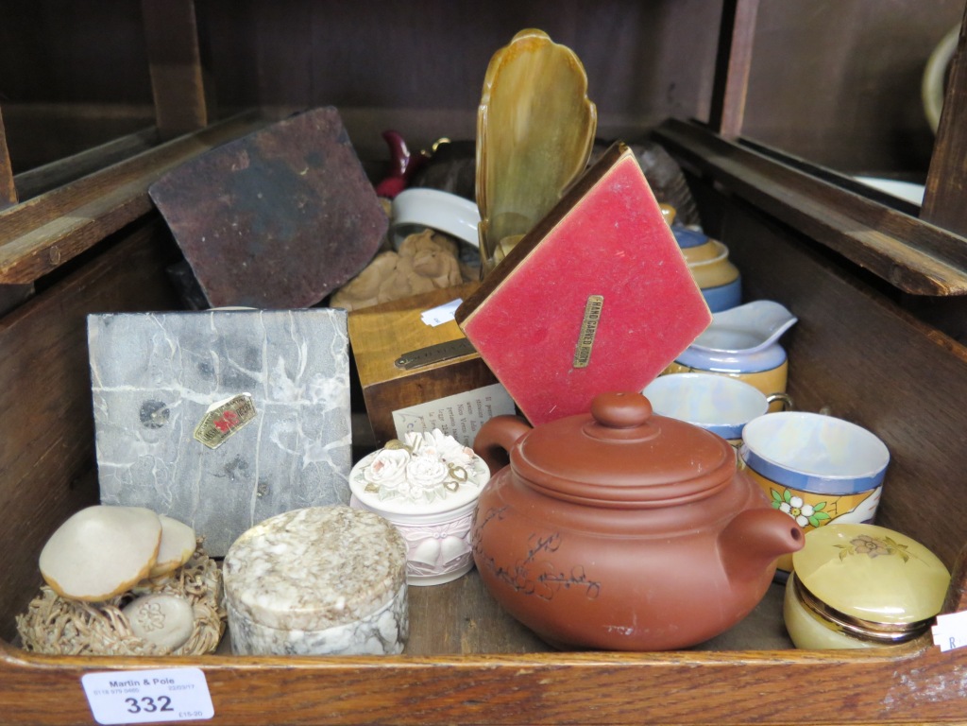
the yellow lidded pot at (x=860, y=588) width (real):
0.09 meters
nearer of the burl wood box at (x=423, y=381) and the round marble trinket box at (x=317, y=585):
the round marble trinket box
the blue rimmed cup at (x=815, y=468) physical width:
0.09 meters
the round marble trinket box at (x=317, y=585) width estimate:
0.09 meters
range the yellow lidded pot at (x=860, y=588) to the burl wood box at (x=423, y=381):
0.29 meters
